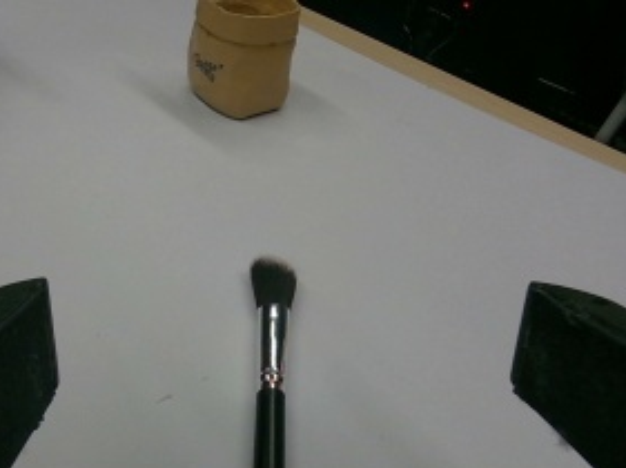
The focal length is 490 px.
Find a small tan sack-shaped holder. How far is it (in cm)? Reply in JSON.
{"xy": [243, 32], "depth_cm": 32.5}
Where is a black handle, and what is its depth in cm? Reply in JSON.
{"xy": [270, 453], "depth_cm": 17.8}
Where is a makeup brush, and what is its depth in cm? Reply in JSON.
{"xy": [272, 275], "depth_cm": 23.9}
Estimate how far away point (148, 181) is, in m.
0.30
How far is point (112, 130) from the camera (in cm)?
34.3
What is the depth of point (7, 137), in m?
0.32
